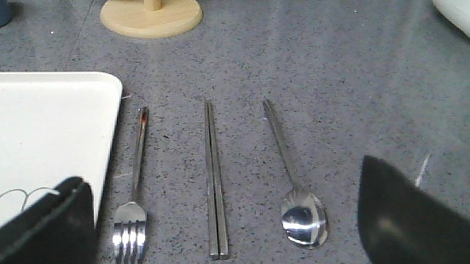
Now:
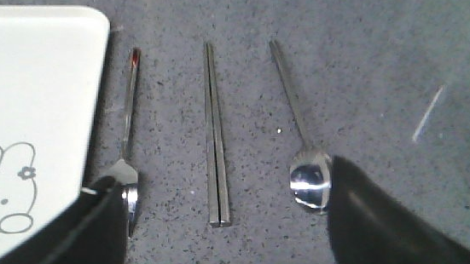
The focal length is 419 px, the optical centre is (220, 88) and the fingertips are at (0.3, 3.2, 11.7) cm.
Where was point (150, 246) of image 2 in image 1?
out of view
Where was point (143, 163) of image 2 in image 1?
[151, 205]
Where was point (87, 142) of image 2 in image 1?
[101, 187]
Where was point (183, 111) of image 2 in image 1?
[186, 161]
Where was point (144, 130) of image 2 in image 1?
[151, 177]
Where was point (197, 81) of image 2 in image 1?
[198, 134]
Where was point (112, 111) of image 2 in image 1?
[123, 160]
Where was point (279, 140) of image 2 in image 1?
[272, 185]
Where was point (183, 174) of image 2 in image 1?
[186, 214]
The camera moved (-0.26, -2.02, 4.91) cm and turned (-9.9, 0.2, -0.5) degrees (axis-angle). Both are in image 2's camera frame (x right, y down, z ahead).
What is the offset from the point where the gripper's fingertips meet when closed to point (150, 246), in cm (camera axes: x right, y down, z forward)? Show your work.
In image 1: out of view, so can't triangulate
Depth ≈ 26.7 cm
Right of the camera = (x - centre x) · depth / focal length = (150 - 220) · 26.7 / 419 = -4.5 cm
Down from the camera = (y - centre y) · depth / focal length = (246 - 88) · 26.7 / 419 = 10.1 cm
From the fingertips = (right, down, depth) - fingertips = (-4.5, 10.1, 26.7) - (0.3, 3.2, 11.7) = (-4.8, 6.9, 15.0) cm
Is that point where the fingertips would close? no
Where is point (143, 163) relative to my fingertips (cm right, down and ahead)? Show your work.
In image 1: (151, 205)
Lens distortion: small
Corrected for the turn = (151, 205) rotated by (9.9, -0.2, 0.5) degrees = (151, 129)
Shift in y = 129 - 163 = -34 px
Pixels from centre = 129 - 88 = 41 px
Depth = (focal length · move down - pixels from centre · move ahead) / shift = (419 · (-2.02) - 41 · 4.91) / (-34) = (-846.38 - 201.31) / (-34) = -1047.69 / (-34) = 30.8 cm
Right of the camera = (x - centre x) · depth / focal length = (143 - 220) · 30.8 / 419 = -5.7 cm
Down from the camera = (y - centre y) · depth / focal length = (163 - 88) · 30.8 / 419 = 5.5 cm
From the fingertips = (right, down, depth) - fingertips = (-5.7, 5.5, 30.8) - (0.3, 3.2, 11.7) = (-6.0, 2.3, 19.1) cm
Is that point where the fingertips would close? no
